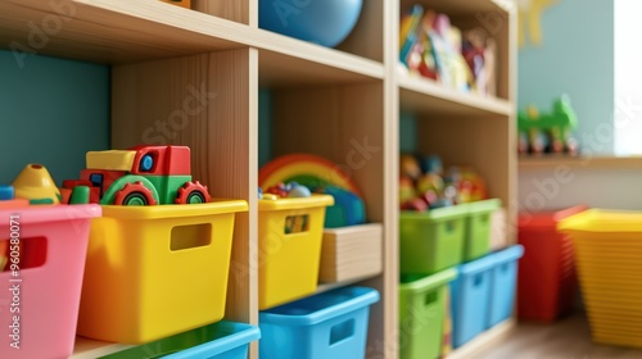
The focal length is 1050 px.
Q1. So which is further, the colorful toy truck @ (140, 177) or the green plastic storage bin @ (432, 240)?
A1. the green plastic storage bin

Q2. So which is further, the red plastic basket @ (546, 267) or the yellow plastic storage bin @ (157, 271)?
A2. the red plastic basket

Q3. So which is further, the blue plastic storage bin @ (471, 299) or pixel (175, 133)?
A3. the blue plastic storage bin @ (471, 299)

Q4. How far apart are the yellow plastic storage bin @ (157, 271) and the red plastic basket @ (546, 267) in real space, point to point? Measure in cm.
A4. 165.5 centimetres

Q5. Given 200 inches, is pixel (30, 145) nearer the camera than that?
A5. yes

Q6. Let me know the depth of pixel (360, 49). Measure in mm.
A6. 2395 millimetres

